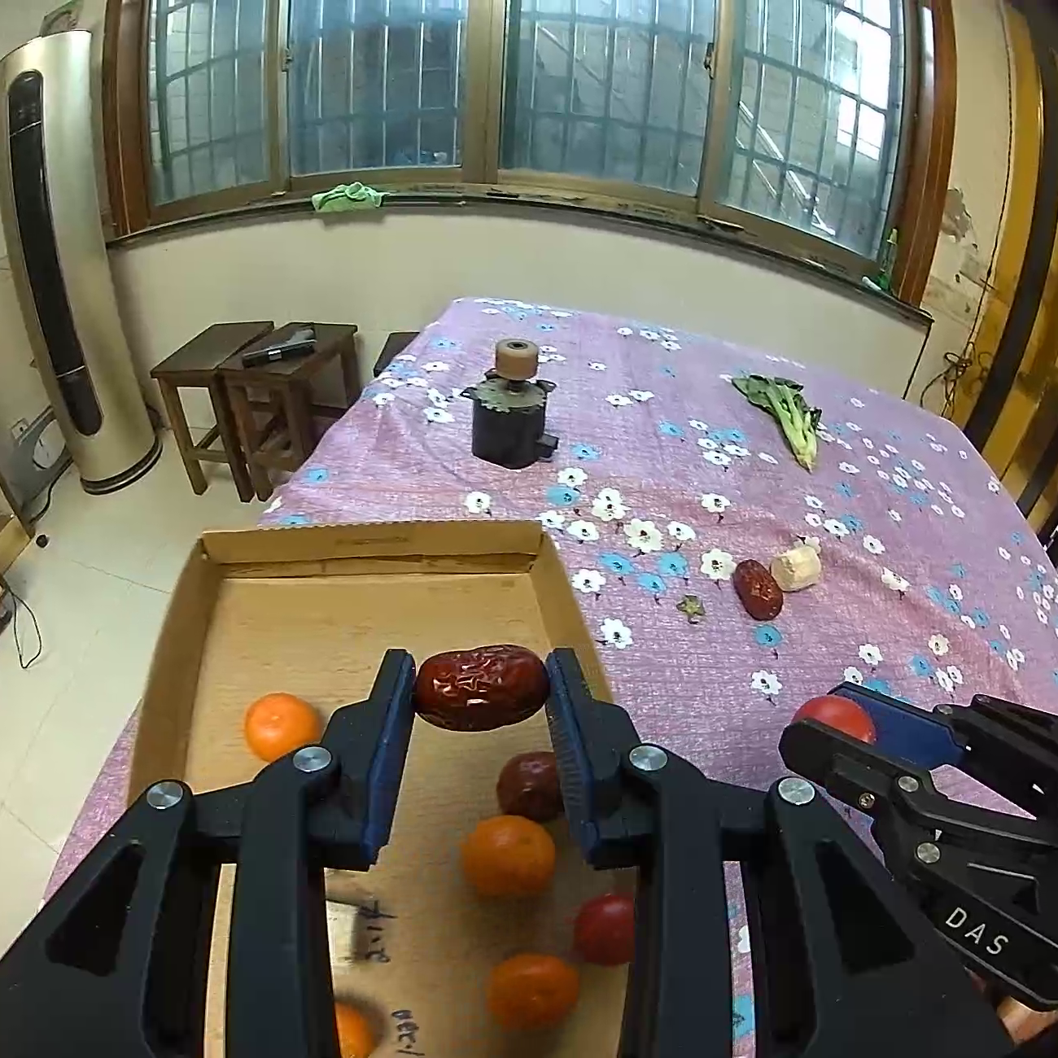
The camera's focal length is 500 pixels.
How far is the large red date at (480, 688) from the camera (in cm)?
11.6
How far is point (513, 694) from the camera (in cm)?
10.8
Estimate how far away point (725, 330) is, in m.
1.182
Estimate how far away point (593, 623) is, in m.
0.287
